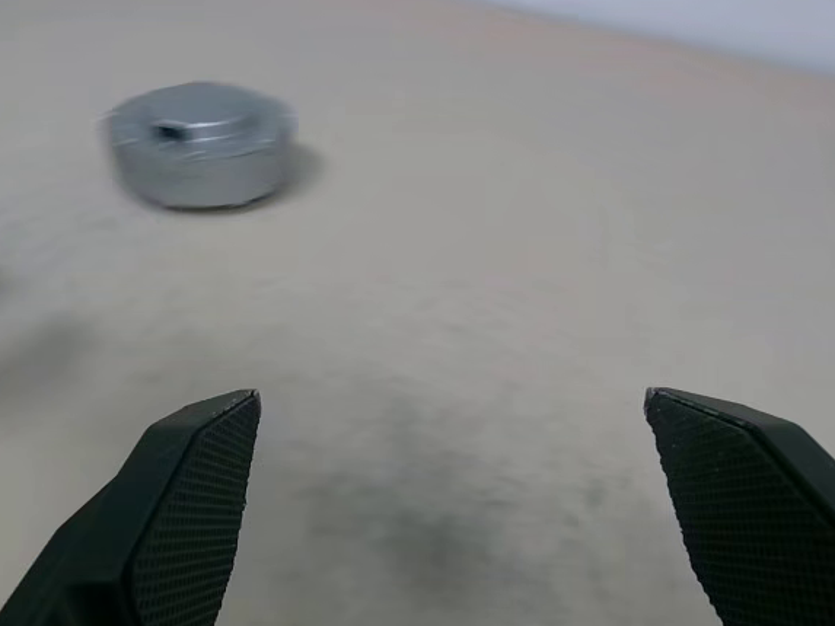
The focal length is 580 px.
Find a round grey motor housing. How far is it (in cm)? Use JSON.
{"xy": [195, 144], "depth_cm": 26.4}
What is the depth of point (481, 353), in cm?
21.2
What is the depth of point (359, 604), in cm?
14.5
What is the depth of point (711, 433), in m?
0.08
